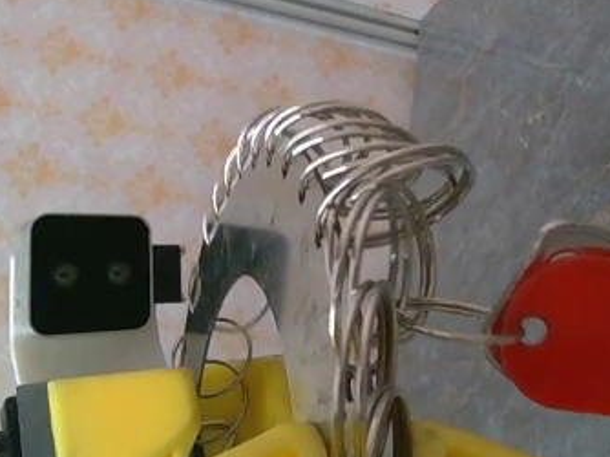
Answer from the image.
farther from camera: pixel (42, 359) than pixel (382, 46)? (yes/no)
no
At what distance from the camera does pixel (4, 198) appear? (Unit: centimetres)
78.7 centimeters
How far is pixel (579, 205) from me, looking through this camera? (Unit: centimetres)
45.8 centimeters
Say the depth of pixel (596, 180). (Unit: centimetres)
44.3 centimeters
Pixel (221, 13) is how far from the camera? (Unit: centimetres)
86.9 centimeters
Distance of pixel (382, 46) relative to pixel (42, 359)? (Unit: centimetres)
74.4 centimeters
